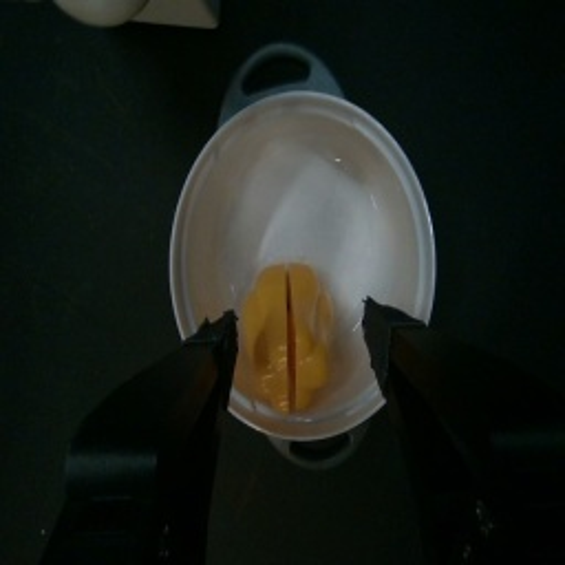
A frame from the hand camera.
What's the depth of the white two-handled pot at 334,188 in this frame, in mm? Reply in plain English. The white two-handled pot at 334,188 lies at roughly 205 mm from the camera.
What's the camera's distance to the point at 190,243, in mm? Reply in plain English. The camera sees the point at 190,243 at a depth of 173 mm.
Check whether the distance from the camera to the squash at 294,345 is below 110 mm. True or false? false
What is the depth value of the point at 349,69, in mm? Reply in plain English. In camera coordinates, the point at 349,69 has a depth of 198 mm.
